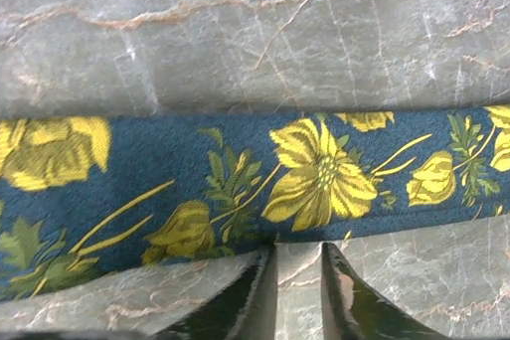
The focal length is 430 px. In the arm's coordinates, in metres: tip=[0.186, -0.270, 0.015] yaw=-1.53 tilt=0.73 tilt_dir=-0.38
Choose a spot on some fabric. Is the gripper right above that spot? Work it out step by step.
Fabric: at (28, 205)
Where the gripper would land: (291, 249)
Gap right in the picture ≈ -0.074 m
Gap up in the picture ≈ 0.029 m
Picture right, in the arm's axes = (cos(yaw), sin(yaw)) = (cos(-1.53), sin(-1.53)) = (0.041, -0.999)
Picture up, in the arm's axes = (-sin(yaw), cos(yaw)) = (0.999, 0.041)
Move = gap right * picture right + gap up * picture up = -0.074 * (0.041, -0.999) + 0.029 * (0.999, 0.041) = (0.026, 0.075) m
Goal = tip + move = (0.186, -0.270) + (0.026, 0.075) = (0.212, -0.195) m
Distance to move = sqrt(0.026^2 + 0.075^2) = 0.079 m
Lined up (within 0.02 m)? 0.079 >= 0.02, so no
